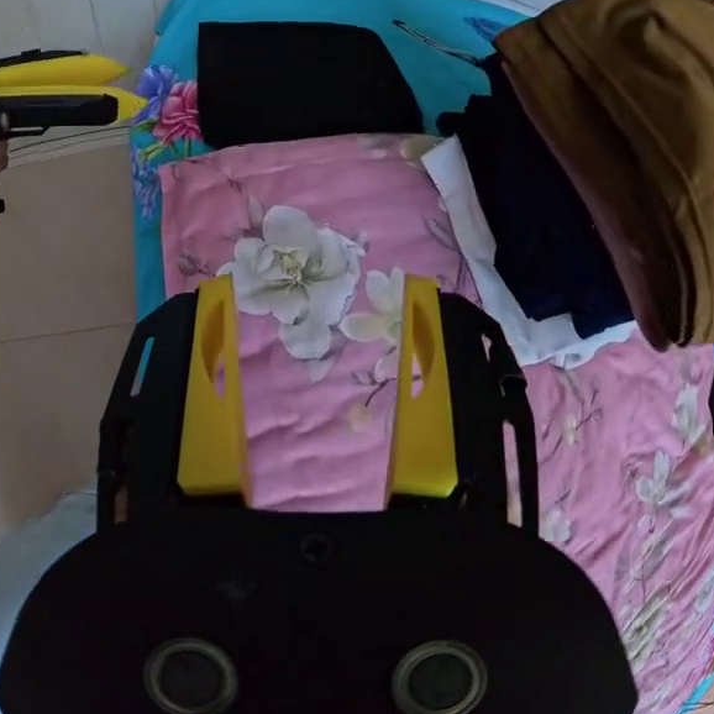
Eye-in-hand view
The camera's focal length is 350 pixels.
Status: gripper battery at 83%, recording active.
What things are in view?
Pink and turquoise floral fabric, a folded black cloth, a pile of dark, white and brown cloths, black-and-yellow grippers and a tiled floor.

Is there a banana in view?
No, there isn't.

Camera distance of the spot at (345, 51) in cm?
40.3 cm

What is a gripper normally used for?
Grasping and moving objects

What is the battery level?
83%

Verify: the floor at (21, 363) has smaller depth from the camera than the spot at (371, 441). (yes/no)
No

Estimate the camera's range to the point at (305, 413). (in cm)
30.5 cm

